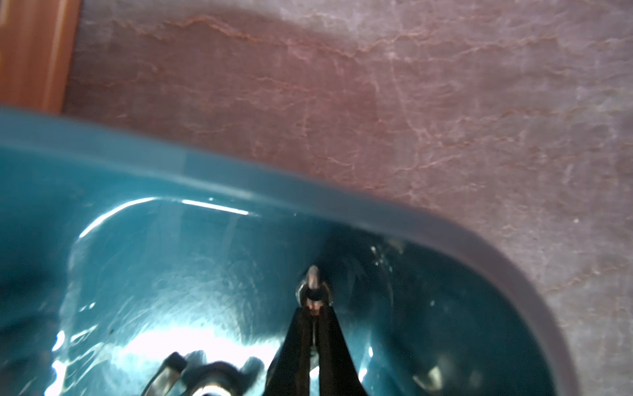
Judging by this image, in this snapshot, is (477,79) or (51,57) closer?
(51,57)

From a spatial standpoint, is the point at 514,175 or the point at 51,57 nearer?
the point at 51,57

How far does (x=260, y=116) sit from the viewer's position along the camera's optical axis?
9.5 cm

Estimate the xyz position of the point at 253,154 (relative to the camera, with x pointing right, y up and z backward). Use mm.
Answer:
(-25, 16, -96)

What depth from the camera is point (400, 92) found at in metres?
0.101

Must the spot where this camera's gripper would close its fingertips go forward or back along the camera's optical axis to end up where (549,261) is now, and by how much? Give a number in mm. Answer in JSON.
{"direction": "forward", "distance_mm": 19}

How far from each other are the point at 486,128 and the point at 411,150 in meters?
0.039

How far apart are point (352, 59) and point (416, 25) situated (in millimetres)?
33

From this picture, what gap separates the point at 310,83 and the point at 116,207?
90 mm

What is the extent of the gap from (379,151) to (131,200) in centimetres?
10.4

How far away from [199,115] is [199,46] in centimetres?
2.6

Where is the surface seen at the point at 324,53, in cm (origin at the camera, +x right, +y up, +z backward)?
(0.5, 5.7, -9.6)

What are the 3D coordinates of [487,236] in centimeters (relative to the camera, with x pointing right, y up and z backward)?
(8.7, -1.9, -11.0)

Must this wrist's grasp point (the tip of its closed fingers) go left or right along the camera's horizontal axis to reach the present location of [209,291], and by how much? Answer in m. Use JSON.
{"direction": "left", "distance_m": 0.045}

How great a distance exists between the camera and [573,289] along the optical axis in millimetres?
117

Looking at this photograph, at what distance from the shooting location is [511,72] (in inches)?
4.17

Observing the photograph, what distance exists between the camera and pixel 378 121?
0.330 feet

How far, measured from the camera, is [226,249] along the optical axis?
94 millimetres

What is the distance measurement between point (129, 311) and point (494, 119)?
0.596 ft

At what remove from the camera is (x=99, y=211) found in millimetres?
85

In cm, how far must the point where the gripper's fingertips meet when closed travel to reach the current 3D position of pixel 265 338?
2.4

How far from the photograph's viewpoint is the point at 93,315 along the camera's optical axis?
89 mm

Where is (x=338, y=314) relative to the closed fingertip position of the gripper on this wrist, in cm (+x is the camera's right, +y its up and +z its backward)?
(1.1, 0.0, -0.7)

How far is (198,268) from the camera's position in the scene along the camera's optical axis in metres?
0.094
